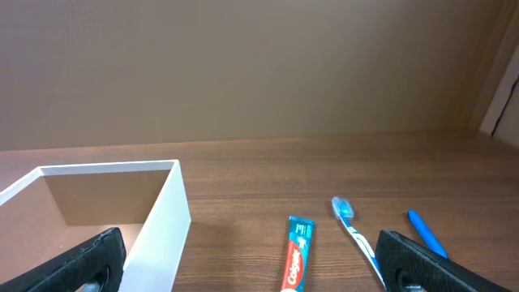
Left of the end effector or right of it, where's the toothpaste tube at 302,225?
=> right
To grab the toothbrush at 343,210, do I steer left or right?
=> right
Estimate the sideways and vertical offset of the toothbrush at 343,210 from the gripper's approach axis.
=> 0.121 m right, 0.168 m down
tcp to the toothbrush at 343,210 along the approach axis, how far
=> 0.229 m
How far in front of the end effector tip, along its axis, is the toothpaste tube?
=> 0.201 m
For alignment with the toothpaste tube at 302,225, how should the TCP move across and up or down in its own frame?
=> 0.058 m right, 0.170 m down
